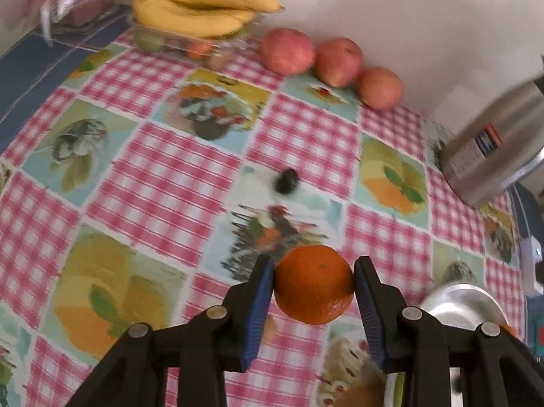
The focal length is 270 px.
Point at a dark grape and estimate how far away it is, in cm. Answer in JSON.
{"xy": [287, 181], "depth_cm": 25.9}
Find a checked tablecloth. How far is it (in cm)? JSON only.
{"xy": [162, 168], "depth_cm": 23.4}
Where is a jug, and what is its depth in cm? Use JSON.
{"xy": [520, 142], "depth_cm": 28.9}
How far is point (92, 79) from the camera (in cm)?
24.2
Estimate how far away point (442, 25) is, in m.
0.327
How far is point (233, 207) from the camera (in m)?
0.246
